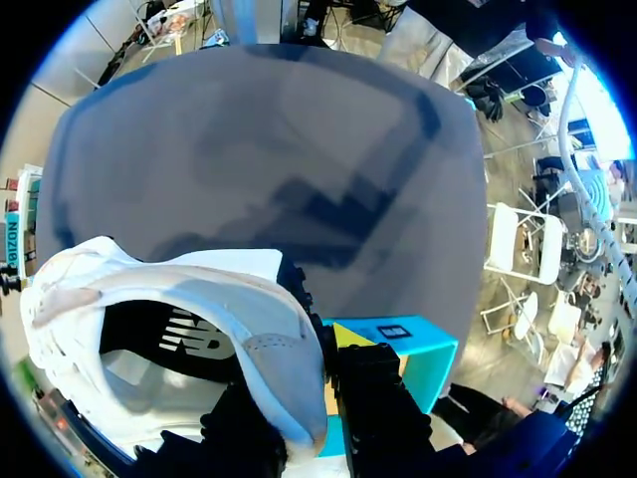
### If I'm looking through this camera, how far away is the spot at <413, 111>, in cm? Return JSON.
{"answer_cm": 40.3}

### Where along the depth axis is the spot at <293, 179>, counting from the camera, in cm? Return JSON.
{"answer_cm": 37.3}

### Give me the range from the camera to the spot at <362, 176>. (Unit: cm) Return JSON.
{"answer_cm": 39.2}

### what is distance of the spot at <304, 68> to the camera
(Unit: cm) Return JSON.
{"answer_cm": 35.7}

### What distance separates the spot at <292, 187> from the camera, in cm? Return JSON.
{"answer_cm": 37.3}

